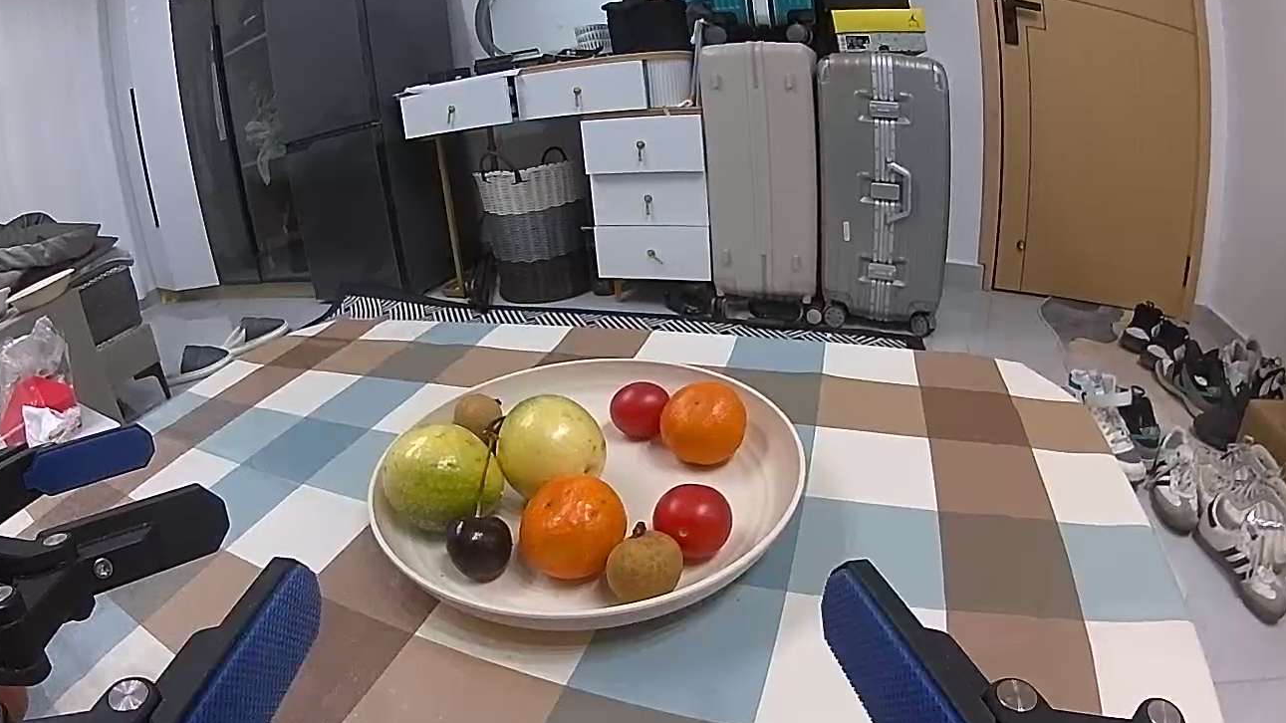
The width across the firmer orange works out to 39 millimeters.
